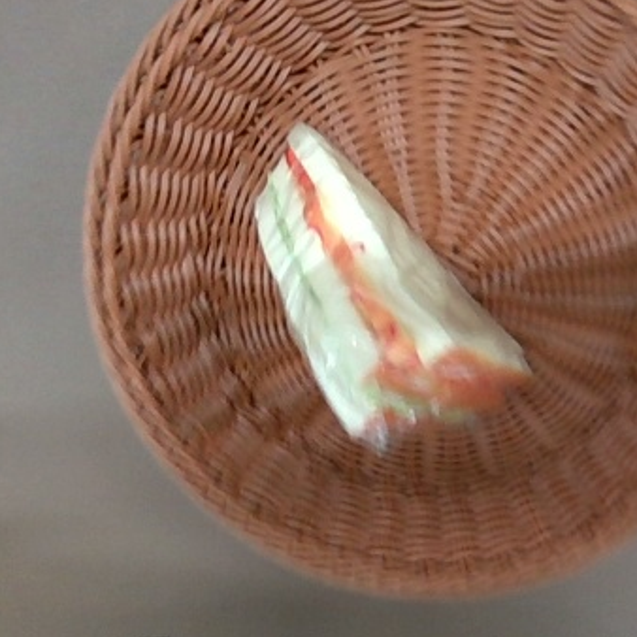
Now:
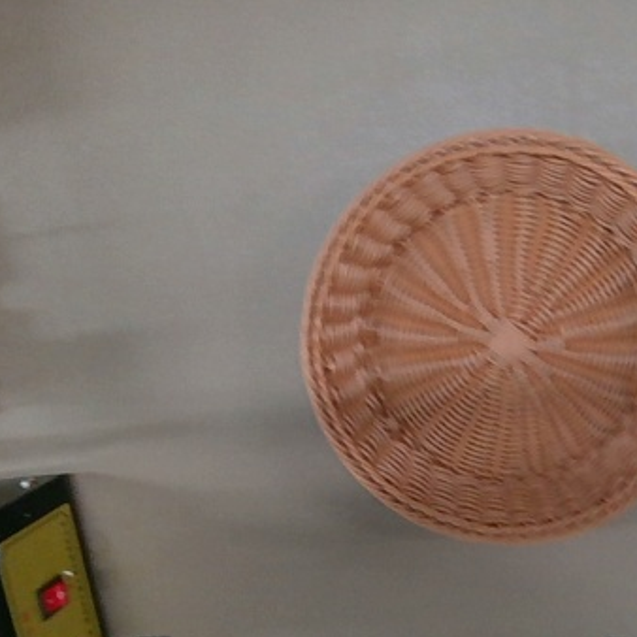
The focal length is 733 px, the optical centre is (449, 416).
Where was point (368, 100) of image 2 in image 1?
out of view
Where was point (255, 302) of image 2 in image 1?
[35, 237]
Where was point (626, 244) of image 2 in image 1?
[619, 109]
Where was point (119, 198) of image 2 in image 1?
out of view
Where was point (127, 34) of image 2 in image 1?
out of view
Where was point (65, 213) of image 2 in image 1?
out of view
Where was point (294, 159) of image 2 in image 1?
out of view
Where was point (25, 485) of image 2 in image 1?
out of view
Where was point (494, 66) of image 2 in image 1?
out of view
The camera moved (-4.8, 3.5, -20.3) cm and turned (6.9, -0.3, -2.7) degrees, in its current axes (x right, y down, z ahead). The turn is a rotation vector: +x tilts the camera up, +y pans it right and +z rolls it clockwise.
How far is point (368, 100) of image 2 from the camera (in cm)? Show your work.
Same point in image 1: out of view, so can't triangulate
Depth by eye ≈ 53.8 cm
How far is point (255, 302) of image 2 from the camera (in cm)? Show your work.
Same point in image 1: (35, 237)
Lens distortion: small
With the camera's turn undone = (35, 237) rotated by (-6.9, 0.3, 2.7) degrees = (56, 310)
Parallax in x = 56 - 255 = -199 px
Pixels from centre = 56 - 449 = -393 px
Depth = (focal length * move right - pixels from centre * move ahead) / parallax = (733 * (-4.8) - (-393) * (-20.3)) / (-199) = (-3518.4 - 7977.9) / (-199) = -11496.3 / (-199) = 57.8 cm
